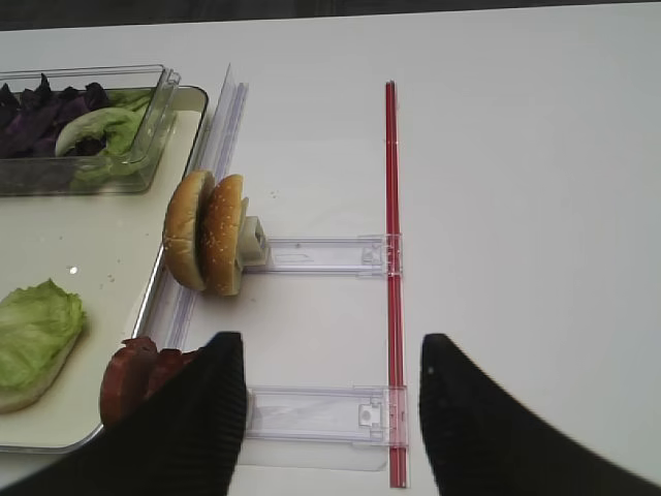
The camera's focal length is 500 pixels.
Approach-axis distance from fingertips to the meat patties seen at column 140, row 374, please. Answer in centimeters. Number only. 15
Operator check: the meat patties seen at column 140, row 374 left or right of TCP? left
